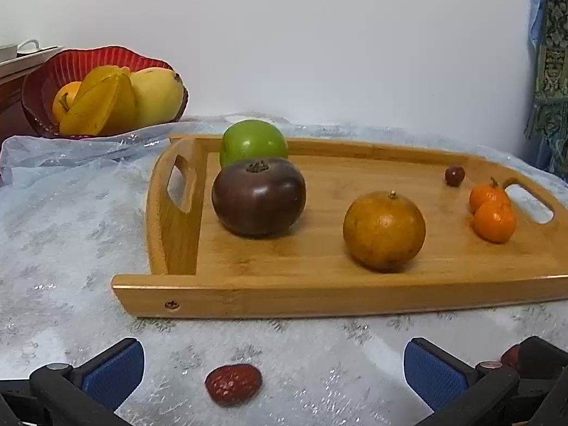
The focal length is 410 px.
The red date at (234, 385) is roughly 2.7 cm across.
The distance from the camera to the wooden tray at (360, 294) is 22.2 cm.
The distance between the lens and the tabletop at (6, 253) is 26.4 cm.
